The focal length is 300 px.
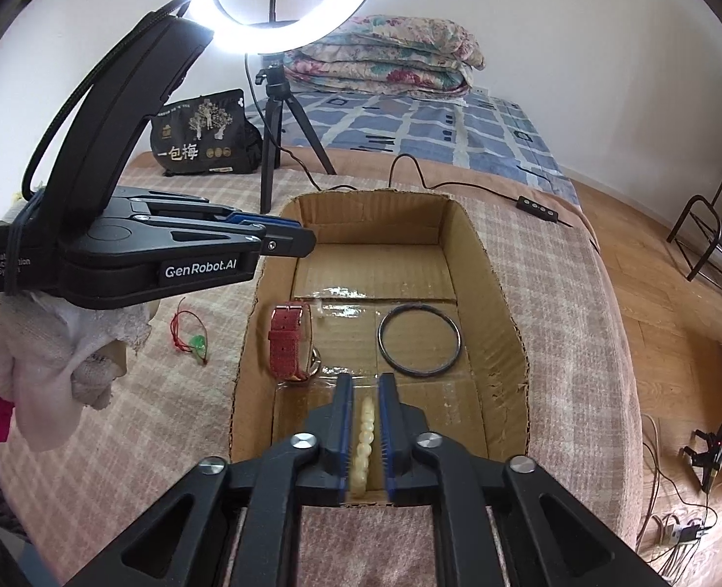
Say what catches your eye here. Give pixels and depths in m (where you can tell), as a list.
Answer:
- ring light tripod [274,141]
- black bag [203,133]: 0.409 m
- cream bead bracelet [365,445]
- green pendant [197,346]: 0.240 m
- red watch [289,344]: 0.182 m
- open cardboard box [500,293]: 0.202 m

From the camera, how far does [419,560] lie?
13.6cm

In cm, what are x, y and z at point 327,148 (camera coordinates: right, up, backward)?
(-6.1, 26.3, -50.1)

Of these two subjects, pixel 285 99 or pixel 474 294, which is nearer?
pixel 474 294

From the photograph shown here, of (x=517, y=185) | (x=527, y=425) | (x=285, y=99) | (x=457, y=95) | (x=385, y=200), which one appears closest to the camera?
(x=527, y=425)

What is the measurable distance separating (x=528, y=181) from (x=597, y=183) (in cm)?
125.8

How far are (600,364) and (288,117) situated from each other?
0.837m

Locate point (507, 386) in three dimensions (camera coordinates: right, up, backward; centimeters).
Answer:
(9.9, -6.2, -18.0)

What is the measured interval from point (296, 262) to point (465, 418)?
0.208 m

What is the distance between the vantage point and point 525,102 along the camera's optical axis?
107.8 centimetres

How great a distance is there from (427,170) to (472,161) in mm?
150

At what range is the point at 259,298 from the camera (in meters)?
0.202

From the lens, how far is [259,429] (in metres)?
0.169

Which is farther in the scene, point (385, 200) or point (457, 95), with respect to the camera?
point (457, 95)

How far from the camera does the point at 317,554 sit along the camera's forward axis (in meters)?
0.139

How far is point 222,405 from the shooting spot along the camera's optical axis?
8.15 inches

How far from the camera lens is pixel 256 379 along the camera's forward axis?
17.9cm

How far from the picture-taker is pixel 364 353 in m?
0.235
